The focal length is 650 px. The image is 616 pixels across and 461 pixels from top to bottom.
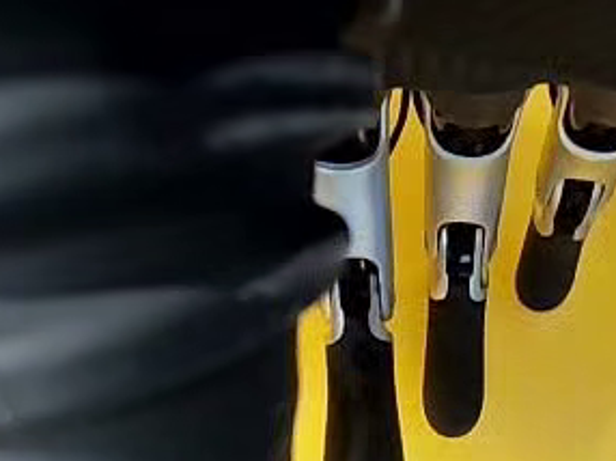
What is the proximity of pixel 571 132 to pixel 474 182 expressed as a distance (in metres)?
0.020

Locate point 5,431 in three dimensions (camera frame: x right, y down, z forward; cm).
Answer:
(-2.3, 1.6, 5.4)

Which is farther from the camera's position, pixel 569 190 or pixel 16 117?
pixel 569 190

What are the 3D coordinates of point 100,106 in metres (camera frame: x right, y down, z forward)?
(-0.013, -0.008, 0.047)

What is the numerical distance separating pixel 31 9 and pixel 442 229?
0.335ft

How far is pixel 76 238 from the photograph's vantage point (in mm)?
50

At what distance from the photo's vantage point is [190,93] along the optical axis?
0.049 meters

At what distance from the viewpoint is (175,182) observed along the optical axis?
0.051 m

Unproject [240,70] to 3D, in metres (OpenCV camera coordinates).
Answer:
(-0.005, -0.011, 0.051)

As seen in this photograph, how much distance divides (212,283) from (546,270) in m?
0.120

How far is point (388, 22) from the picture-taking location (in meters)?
0.068

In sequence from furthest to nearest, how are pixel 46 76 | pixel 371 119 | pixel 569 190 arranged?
pixel 569 190
pixel 371 119
pixel 46 76

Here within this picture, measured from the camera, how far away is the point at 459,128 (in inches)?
4.59

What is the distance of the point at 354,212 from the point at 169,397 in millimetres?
73

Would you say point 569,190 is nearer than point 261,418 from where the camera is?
No

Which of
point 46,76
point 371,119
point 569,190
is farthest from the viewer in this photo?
point 569,190

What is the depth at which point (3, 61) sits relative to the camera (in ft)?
0.149

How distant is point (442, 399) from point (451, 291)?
2.7 cm

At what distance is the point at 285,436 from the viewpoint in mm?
64

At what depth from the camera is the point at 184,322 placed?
52 mm

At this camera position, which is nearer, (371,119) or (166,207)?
(166,207)

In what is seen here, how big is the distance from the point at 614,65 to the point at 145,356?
70 millimetres

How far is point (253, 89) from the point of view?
0.169ft
